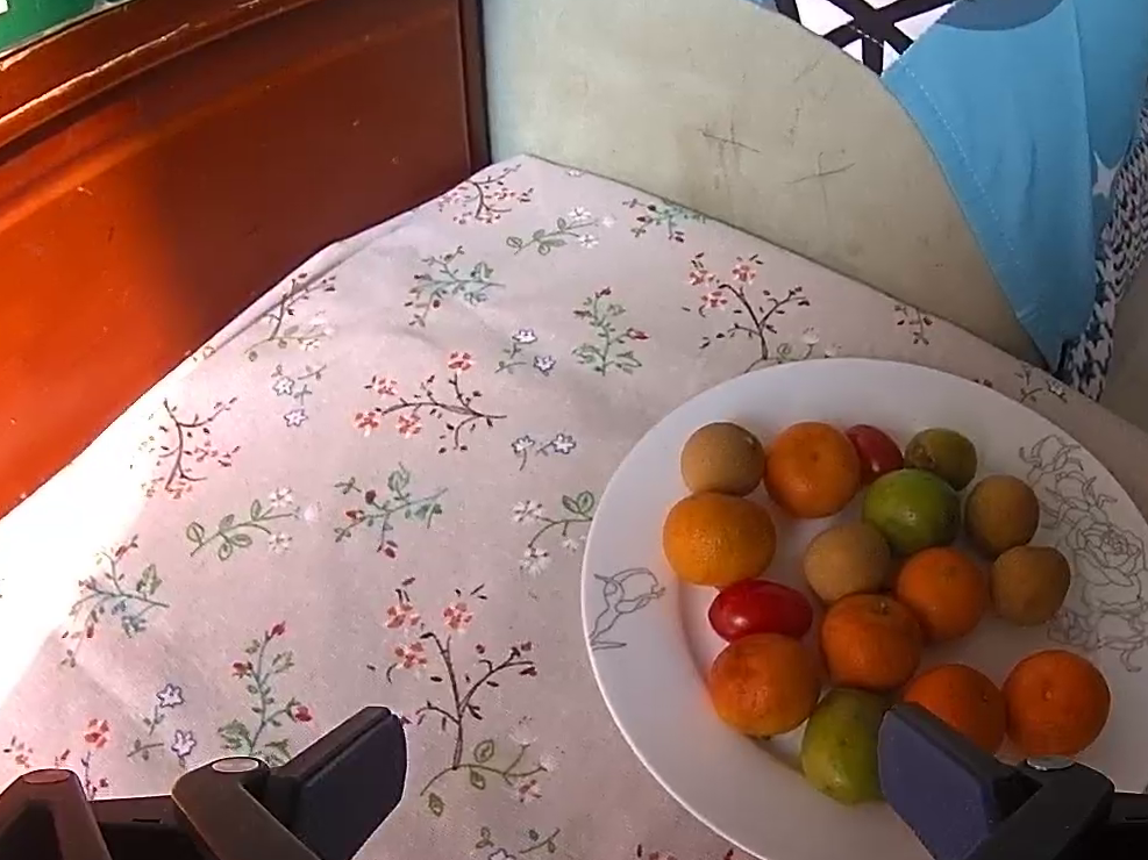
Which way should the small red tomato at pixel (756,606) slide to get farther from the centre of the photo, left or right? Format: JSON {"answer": "right"}
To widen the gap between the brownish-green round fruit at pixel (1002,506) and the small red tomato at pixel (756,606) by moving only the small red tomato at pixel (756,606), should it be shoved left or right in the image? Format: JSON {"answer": "left"}
